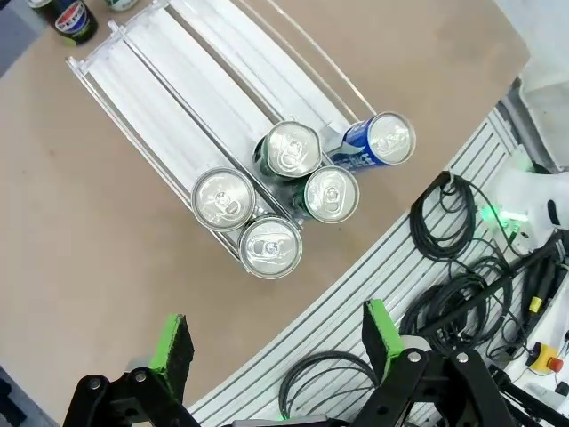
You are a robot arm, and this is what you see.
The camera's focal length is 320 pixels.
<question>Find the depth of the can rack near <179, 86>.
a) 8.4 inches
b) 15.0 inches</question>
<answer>b</answer>
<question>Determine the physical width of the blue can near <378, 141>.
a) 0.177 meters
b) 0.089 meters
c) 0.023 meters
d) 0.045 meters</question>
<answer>d</answer>
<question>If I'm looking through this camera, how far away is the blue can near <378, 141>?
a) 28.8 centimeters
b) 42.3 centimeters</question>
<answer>a</answer>
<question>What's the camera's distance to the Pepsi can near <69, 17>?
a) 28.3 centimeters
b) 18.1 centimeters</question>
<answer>a</answer>
